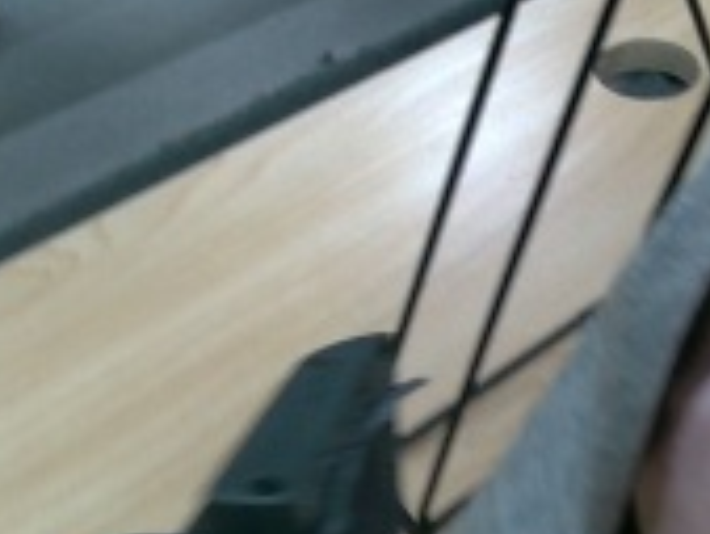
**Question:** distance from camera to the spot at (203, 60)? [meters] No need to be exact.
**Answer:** Approx. 1.57m

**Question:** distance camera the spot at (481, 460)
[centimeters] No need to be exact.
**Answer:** Approx. 28cm

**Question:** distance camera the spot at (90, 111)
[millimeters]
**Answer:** Approx. 1512mm

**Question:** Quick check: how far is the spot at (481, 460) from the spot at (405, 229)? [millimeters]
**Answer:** Approx. 113mm

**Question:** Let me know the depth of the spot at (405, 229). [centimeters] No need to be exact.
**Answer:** Approx. 36cm

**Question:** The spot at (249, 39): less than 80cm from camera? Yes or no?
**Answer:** No

